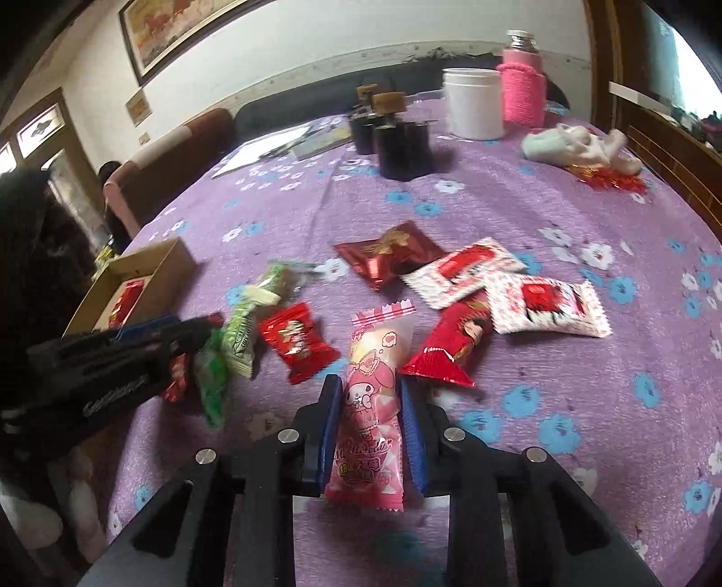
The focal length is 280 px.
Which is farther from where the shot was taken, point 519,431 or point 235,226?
point 235,226

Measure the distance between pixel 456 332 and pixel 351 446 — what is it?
6.7 centimetres

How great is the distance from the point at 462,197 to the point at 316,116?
1345 mm

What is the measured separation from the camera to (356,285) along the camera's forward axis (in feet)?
0.58

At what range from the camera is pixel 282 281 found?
0.582 feet

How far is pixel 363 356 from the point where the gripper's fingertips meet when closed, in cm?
2.1

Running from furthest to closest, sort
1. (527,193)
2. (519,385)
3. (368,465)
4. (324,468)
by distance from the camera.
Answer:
(527,193), (519,385), (368,465), (324,468)

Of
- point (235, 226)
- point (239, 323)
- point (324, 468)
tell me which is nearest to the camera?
point (324, 468)

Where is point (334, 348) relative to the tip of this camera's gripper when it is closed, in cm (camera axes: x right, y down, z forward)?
(-1.9, -1.6, 1.6)

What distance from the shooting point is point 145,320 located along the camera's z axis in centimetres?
17.7

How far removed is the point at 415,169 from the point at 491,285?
0.536 ft

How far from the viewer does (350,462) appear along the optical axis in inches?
3.72

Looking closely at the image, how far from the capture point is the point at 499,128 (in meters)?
0.29

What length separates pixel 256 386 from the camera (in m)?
0.14

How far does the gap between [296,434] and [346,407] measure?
33mm

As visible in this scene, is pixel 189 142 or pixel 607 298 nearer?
pixel 607 298

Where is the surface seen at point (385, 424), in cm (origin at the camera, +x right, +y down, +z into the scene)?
(0.7, 4.3, 10.0)

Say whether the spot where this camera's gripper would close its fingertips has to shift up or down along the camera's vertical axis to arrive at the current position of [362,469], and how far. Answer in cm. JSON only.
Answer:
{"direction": "down", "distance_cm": 2.3}

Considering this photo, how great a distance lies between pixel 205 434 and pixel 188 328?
0.06 m

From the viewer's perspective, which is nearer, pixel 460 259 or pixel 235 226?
pixel 460 259

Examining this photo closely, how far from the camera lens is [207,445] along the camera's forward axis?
124mm

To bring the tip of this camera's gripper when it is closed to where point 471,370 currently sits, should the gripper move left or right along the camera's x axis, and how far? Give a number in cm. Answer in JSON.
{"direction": "right", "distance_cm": 4.8}

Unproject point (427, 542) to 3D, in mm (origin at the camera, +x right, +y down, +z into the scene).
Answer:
(24, 92, 80)

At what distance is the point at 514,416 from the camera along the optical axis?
106 millimetres

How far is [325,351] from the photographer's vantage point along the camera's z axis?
5.62 inches

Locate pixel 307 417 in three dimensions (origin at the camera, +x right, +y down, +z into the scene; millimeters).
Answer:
(-20, 36, 86)

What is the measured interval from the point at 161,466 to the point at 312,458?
134mm
